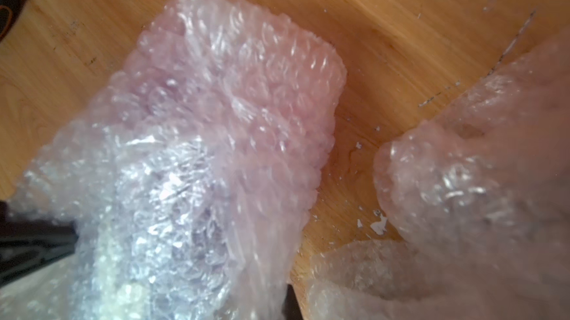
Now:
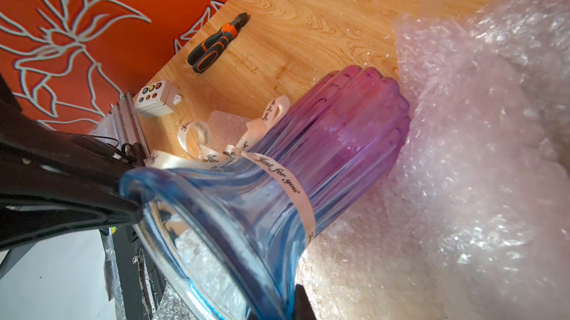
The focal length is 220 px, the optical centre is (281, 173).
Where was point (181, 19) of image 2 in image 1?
out of view
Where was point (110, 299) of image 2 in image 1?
out of view
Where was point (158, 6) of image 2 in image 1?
out of view
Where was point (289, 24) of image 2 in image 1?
out of view
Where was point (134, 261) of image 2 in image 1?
out of view
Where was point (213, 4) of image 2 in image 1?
out of view
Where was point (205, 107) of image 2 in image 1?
[12, 132]
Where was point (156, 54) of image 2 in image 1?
out of view
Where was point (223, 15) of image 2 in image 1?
out of view
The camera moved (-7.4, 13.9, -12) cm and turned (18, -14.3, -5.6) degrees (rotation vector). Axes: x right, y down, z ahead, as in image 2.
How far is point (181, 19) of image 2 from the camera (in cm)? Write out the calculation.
In image 1: out of view, so can't triangulate
Estimated depth: about 56.6 cm
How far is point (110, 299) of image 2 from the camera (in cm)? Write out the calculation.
In image 1: out of view, so can't triangulate
Estimated depth: about 33.8 cm
